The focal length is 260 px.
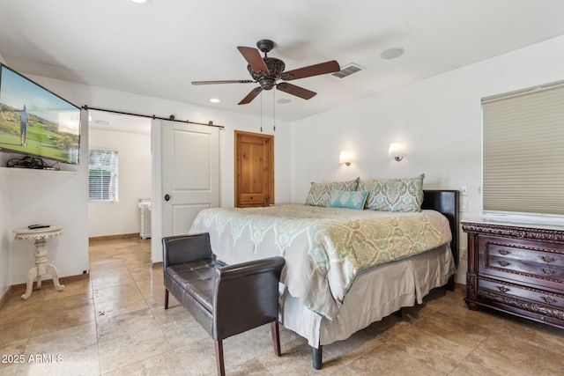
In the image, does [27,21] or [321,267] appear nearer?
[321,267]

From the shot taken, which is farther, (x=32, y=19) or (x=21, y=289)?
(x=21, y=289)

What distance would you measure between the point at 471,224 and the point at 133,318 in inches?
125

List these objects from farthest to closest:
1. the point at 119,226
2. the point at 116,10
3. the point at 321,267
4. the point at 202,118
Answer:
the point at 119,226 > the point at 202,118 > the point at 116,10 > the point at 321,267

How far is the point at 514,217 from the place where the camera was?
2.62 metres

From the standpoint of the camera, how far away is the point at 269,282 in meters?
1.70

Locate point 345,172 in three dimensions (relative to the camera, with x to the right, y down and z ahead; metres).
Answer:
(1.04, -0.26, 4.32)

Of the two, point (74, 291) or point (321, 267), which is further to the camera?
point (74, 291)

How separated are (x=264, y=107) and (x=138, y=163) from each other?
3.54m

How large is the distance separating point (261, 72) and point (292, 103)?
2045 mm

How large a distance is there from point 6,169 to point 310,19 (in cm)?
322

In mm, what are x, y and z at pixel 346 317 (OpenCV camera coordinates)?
(445, 890, 1791)

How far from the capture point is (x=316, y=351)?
164cm

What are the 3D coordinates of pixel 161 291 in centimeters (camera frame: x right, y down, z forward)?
(-135, 117, 294)

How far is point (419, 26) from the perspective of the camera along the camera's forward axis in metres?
2.21

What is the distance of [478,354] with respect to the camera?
1.79 metres

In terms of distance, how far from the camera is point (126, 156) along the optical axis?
5.92 m

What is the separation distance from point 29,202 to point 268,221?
9.90 ft

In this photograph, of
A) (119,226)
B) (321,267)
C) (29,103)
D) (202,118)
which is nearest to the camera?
(321,267)

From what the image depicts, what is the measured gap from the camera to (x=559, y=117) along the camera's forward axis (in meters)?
2.39

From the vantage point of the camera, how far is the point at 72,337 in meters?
2.02

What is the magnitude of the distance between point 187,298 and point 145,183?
16.5 ft

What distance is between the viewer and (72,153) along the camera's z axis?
3.20 meters
